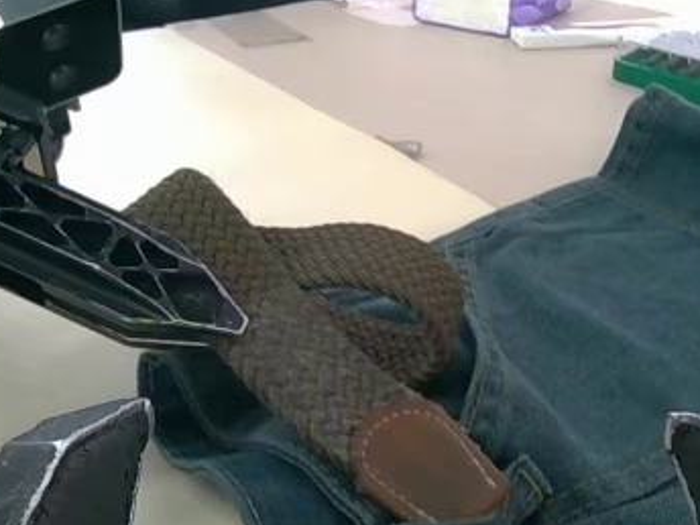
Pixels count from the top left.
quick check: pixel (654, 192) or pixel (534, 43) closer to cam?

Of the two, pixel (654, 192) and pixel (534, 43), the one nearest the camera is pixel (654, 192).

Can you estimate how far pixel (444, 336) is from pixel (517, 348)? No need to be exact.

The distance separating pixel (517, 348) and pixel (444, 336) is roughly 5 cm.

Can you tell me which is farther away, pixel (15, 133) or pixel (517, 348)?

Of pixel (15, 133) and pixel (517, 348), the more distant from the viewpoint is pixel (517, 348).

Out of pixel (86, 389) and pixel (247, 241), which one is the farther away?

Between pixel (86, 389) and pixel (247, 241), the more distant from the lens is pixel (86, 389).

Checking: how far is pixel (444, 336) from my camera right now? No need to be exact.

In this image, the depth of pixel (444, 336) is roughly 24 cm.

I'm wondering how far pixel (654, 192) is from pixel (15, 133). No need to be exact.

From pixel (15, 133) to pixel (654, 192) it is 31 cm.

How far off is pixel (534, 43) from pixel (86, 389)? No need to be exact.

Measured point to point, pixel (86, 389) and pixel (534, 43) are 50 cm apart.

